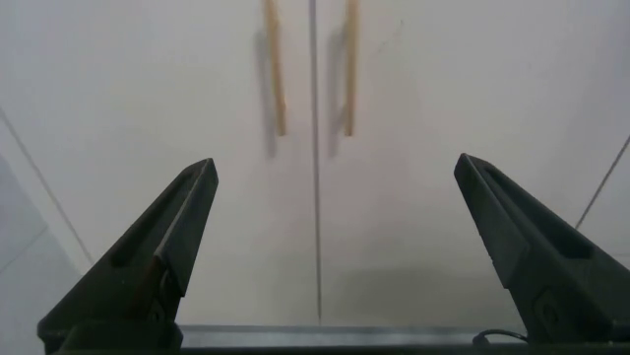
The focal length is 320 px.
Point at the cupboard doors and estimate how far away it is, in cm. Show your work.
Location: (177, 118)
Endpoints: (34, 162), (311, 162)
Size in the image = 311 - 34 = 277 px
True size ≈ 36.8 cm
Depth = focal length · true size / size in the image = 320 · 36.8 / 277 = 42.5 cm
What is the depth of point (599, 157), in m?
0.428
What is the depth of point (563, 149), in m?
0.421
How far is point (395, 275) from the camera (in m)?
0.582
